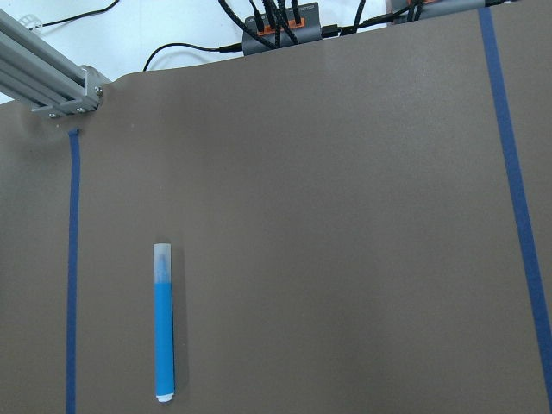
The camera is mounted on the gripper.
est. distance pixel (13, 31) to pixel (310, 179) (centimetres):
26.6
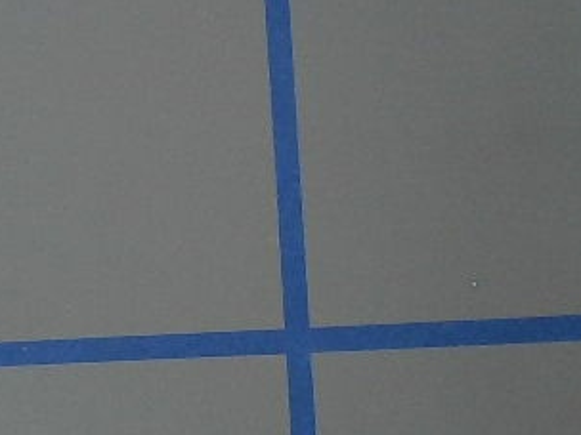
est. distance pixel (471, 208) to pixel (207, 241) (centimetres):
10.6
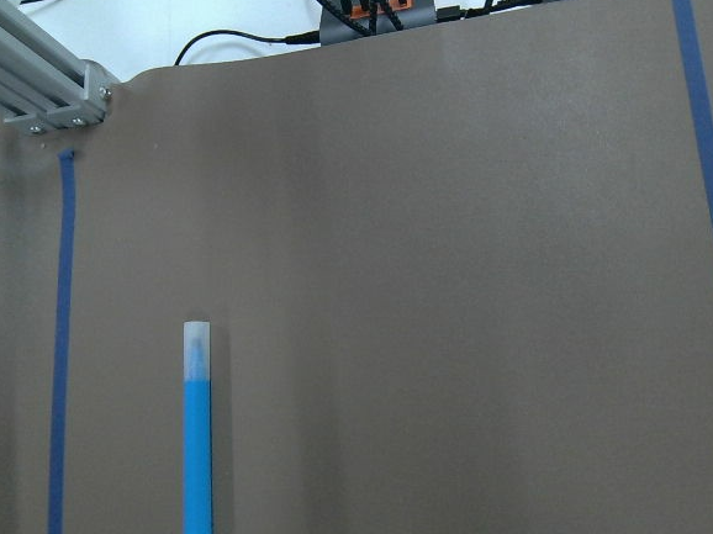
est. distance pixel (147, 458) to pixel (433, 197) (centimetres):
23.4
